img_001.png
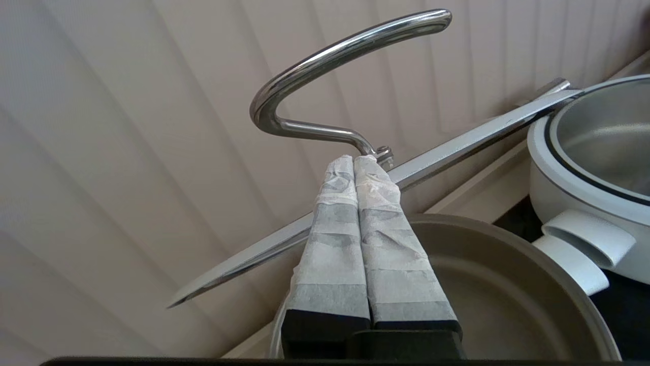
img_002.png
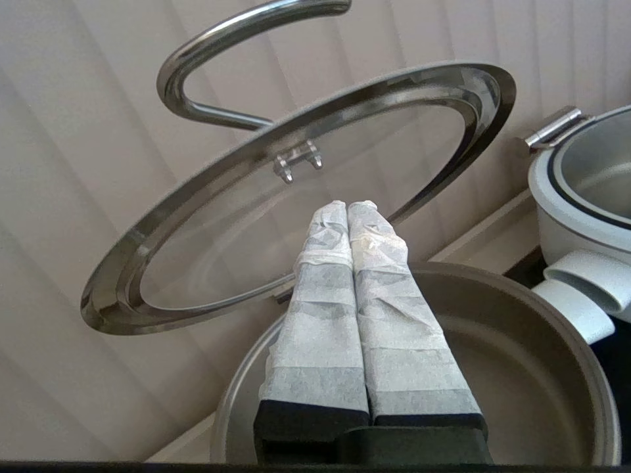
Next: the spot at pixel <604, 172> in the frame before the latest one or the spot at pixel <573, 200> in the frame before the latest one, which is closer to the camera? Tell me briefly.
That's the spot at pixel <573, 200> in the frame before the latest one.

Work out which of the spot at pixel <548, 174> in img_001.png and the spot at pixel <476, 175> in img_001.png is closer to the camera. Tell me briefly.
It looks like the spot at pixel <548, 174> in img_001.png is nearer.

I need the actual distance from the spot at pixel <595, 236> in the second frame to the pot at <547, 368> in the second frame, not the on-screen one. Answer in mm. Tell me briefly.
They're about 130 millimetres apart.

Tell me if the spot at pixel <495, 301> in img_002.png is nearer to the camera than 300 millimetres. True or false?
False.

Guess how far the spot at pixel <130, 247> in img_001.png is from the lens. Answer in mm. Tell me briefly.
Maybe 356 millimetres.

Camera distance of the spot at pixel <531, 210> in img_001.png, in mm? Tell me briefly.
506 millimetres.

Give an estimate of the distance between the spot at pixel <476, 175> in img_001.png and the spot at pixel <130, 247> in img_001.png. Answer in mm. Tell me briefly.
About 523 millimetres.

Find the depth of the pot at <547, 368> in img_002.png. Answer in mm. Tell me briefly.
I'd say 367 millimetres.

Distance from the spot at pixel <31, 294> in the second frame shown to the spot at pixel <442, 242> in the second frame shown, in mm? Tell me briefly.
Looks like 489 millimetres.

